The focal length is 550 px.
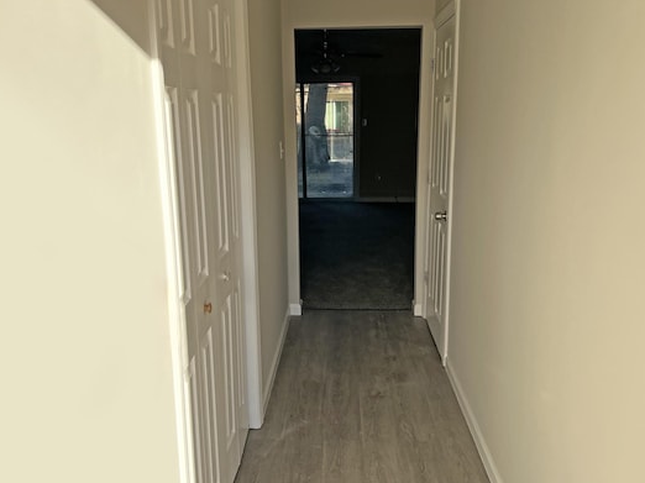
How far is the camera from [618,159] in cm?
125

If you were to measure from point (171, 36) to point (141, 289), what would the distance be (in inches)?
26.1

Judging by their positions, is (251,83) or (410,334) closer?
(251,83)

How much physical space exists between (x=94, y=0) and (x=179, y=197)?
556 millimetres

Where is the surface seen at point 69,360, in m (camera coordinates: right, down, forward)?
(-0.43, 0.20, 0.92)

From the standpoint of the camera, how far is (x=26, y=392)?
0.81 m

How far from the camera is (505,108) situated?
2119 mm

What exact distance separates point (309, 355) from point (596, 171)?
95.7 inches

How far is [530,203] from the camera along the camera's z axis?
1.84m

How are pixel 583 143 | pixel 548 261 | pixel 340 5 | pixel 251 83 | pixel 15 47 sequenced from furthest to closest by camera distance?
pixel 340 5
pixel 251 83
pixel 548 261
pixel 583 143
pixel 15 47

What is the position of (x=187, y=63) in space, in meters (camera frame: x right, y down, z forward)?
(-0.39, -0.51, 1.57)

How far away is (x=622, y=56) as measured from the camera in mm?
1232

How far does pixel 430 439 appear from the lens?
2596 millimetres

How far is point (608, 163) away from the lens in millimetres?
1297

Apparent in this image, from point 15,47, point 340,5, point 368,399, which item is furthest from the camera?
point 340,5

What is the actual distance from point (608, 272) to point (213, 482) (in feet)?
4.63

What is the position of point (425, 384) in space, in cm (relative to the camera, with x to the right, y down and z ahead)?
(58, 81, 311)

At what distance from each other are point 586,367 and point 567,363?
117 millimetres

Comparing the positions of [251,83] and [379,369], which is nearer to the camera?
[251,83]

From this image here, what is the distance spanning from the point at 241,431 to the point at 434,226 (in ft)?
6.34

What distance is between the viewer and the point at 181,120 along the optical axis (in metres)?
1.49

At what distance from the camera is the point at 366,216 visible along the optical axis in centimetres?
799

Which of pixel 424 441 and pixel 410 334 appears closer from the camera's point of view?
pixel 424 441
